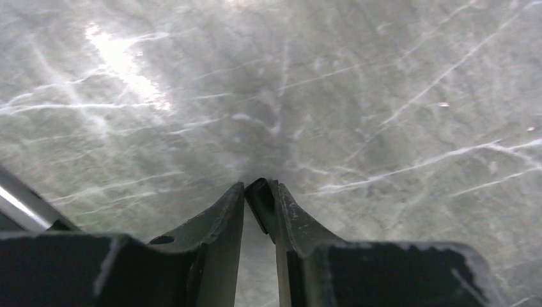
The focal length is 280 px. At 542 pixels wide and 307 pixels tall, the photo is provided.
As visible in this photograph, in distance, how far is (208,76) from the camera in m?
0.128

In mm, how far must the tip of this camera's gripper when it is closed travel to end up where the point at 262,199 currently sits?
7

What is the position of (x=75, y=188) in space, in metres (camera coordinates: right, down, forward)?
(-0.100, 0.017, 0.141)

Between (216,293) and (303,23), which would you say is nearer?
(216,293)

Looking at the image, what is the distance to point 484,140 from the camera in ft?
0.527

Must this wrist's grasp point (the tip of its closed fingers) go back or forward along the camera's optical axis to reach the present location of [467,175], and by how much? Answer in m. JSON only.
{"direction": "forward", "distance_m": 0.020}

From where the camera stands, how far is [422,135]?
15.4 centimetres

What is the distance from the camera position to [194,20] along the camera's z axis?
11.9 cm

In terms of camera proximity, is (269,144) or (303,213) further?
(269,144)

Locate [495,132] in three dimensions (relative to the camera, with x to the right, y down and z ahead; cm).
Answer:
(13.2, -1.3, 16.0)

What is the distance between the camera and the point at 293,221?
0.296ft

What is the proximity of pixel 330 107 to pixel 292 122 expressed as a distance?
2.1cm

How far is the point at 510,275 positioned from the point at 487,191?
0.090 metres

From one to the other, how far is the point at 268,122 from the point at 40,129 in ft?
0.352

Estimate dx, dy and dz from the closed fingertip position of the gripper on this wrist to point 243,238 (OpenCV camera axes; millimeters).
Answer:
(-10, 33, 17)

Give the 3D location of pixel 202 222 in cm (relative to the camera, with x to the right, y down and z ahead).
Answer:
(-2.2, 2.2, 8.9)

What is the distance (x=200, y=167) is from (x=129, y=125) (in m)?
0.039

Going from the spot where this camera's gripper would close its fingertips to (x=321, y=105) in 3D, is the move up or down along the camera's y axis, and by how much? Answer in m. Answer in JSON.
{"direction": "up", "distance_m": 0.042}

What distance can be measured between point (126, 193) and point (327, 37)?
0.128m

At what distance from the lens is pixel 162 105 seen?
130 mm

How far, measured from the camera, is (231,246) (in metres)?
0.103

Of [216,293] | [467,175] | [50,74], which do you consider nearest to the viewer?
[216,293]

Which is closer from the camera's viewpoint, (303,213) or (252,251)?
(303,213)

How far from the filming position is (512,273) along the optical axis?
0.211 m

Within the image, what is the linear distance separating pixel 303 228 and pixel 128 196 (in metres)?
0.105

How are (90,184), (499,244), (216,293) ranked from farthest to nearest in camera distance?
1. (499,244)
2. (90,184)
3. (216,293)

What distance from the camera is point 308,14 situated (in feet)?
0.404
